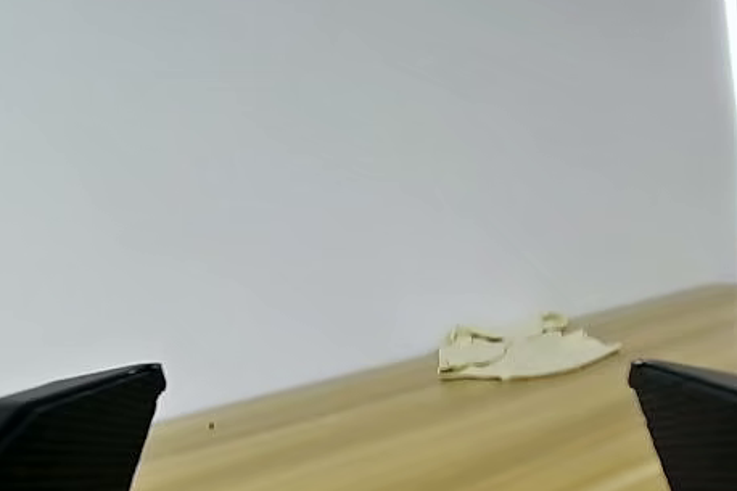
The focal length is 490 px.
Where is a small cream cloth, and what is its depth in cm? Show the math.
Location: (536, 348)
Endpoints: (439, 361), (591, 337)
Size in the image = √((591 − 439)² + (361 − 337)²) = 154 px
Actual size ≈ 21.1 cm
Depth = focal length × actual size ÷ size in the image = 490 × 21.1 ÷ 154 = 67.1 cm
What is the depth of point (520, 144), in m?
0.741
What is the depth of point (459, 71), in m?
0.697
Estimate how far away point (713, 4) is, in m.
0.822
